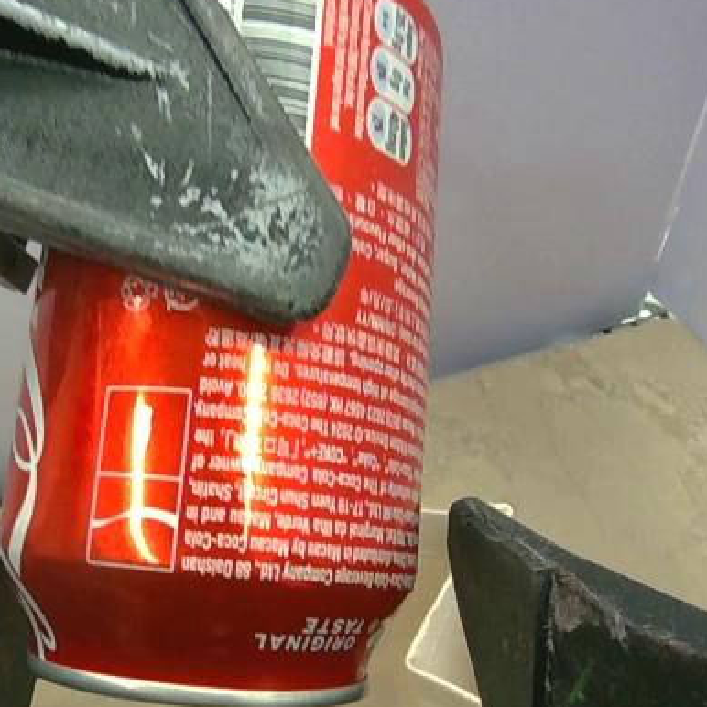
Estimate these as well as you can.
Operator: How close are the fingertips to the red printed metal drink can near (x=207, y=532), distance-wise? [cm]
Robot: 6.1 centimetres from the fingertips.
